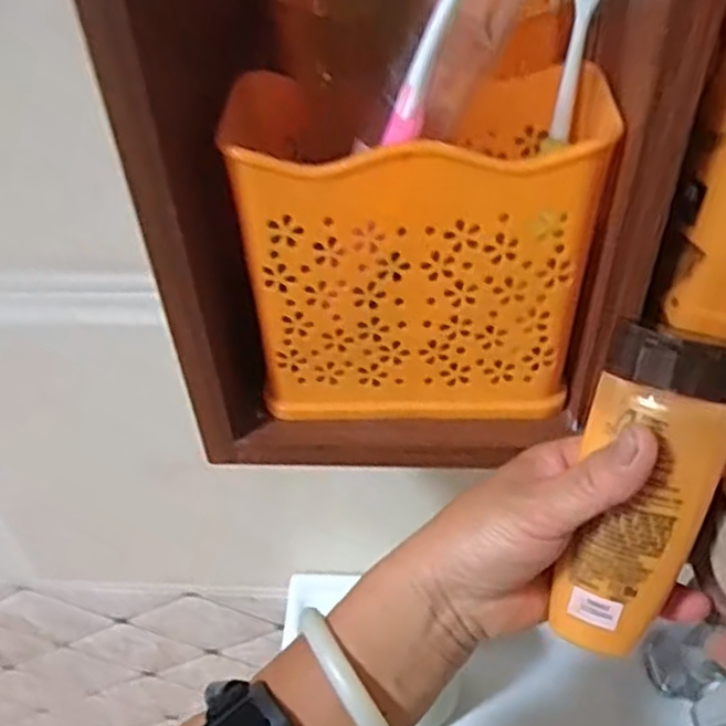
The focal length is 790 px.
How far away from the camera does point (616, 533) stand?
0.931ft

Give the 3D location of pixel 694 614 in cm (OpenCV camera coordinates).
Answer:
(13.3, 10.1, 30.2)

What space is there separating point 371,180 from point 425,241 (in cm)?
3.0

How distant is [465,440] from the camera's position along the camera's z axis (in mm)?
344

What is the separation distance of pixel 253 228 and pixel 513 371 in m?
0.12

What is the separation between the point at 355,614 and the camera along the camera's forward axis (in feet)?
0.99

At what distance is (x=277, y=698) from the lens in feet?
0.94

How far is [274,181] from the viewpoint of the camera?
28.2 cm

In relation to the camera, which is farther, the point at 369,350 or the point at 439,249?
the point at 369,350

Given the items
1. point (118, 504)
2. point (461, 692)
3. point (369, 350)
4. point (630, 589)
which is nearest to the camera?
point (630, 589)

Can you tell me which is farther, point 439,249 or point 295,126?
point 295,126

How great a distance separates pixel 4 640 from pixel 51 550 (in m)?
0.13

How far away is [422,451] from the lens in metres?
0.34

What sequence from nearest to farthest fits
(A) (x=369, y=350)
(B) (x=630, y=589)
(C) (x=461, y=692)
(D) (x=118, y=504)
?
(B) (x=630, y=589)
(A) (x=369, y=350)
(C) (x=461, y=692)
(D) (x=118, y=504)

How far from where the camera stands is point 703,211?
28.4 cm

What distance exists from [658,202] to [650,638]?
391 mm

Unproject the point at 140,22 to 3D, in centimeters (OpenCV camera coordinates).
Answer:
(-6.3, -9.2, 24.6)

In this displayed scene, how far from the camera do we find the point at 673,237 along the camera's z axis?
0.29m

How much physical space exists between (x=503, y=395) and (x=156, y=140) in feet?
0.55

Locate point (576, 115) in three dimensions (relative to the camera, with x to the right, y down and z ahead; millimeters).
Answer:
(81, -89, 324)

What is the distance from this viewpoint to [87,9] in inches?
9.32

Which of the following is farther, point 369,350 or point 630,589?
point 369,350

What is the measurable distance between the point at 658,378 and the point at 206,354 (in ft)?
0.55
